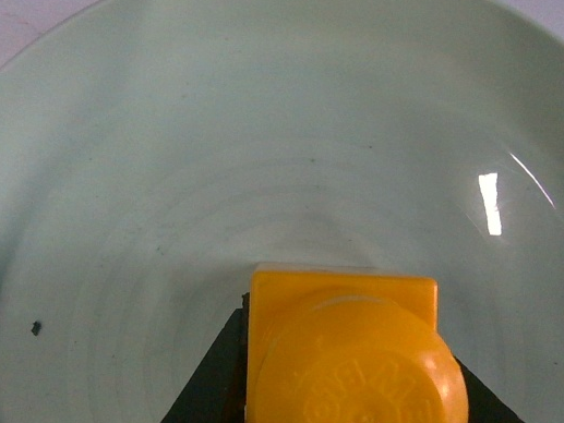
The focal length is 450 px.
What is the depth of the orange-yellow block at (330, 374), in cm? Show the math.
Actual size ~ 3.2 cm
Endpoints: (248, 372), (463, 379)
Size in the image = sqrt((463 - 248)**2 + (379 - 372)**2) = 215 px
Depth = focal length * actual size / size in the image = 450 * 3.2 / 215 = 6.7 cm
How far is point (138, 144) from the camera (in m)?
0.111
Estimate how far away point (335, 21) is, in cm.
10.8
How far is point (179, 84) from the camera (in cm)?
11.1
